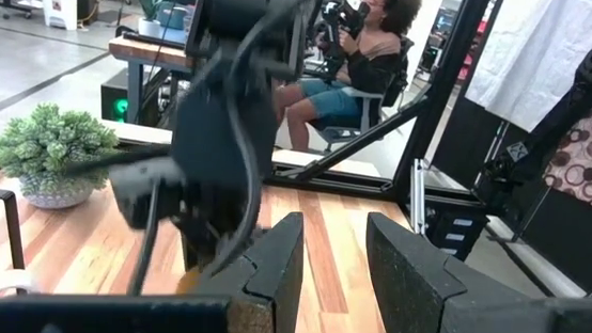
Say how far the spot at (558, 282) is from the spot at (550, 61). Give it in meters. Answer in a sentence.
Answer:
I'd say 1.49 m.
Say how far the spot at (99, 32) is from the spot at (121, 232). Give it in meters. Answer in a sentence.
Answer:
I'd say 5.77 m.
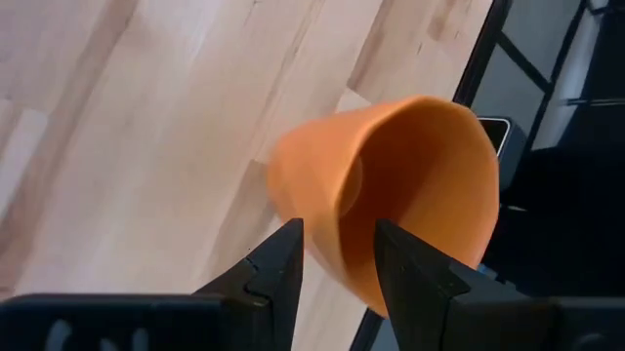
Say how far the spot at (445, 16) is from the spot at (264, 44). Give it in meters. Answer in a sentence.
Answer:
I'd say 0.15 m.
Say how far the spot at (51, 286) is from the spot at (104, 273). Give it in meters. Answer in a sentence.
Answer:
I'd say 0.02 m.
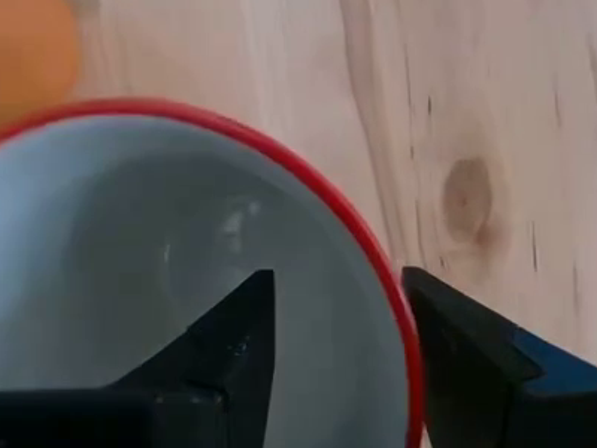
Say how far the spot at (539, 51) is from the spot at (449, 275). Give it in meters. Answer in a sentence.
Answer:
I'd say 0.08 m.
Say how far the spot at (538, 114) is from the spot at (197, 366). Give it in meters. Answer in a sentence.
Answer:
I'd say 0.15 m.
